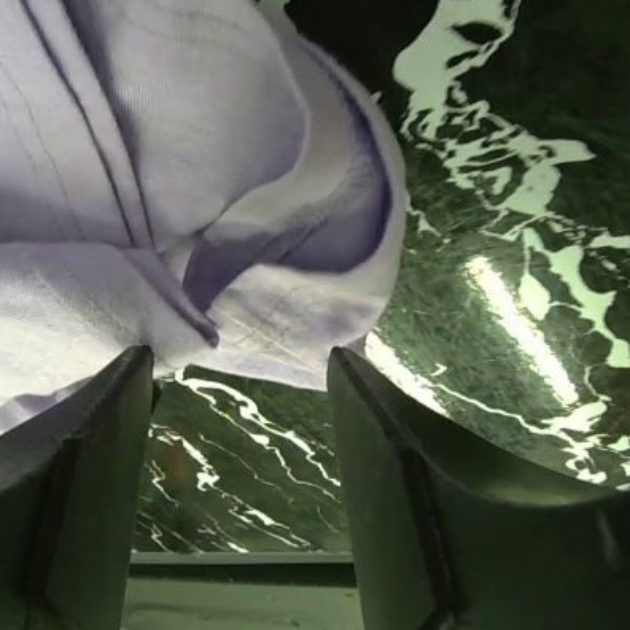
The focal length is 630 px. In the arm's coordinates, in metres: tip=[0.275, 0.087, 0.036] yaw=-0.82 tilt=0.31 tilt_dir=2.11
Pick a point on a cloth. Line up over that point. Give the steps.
Cloth: pixel (123, 163)
Going straight down, the gripper lands at: (250, 329)
Gap right in the image ≈ -0.030 m
Gap up in the image ≈ 0.041 m
Image right, in the arm's axes = (cos(yaw), sin(yaw)) = (cos(-0.82), sin(-0.82)) = (0.682, -0.731)
Image up, in the arm's axes = (-sin(yaw), cos(yaw)) = (0.731, 0.682)
Move = gap right × image right + gap up × image up = -0.030 × (0.682, -0.731) + 0.041 × (0.731, 0.682) = (0.010, 0.050) m
Target = tip + move = (0.275, 0.087) + (0.010, 0.050) = (0.285, 0.137) m
Distance to move = √(0.010² + 0.050²) = 0.051 m
Lined up already (within 0.02 m)? 0.051 ≥ 0.02, so no
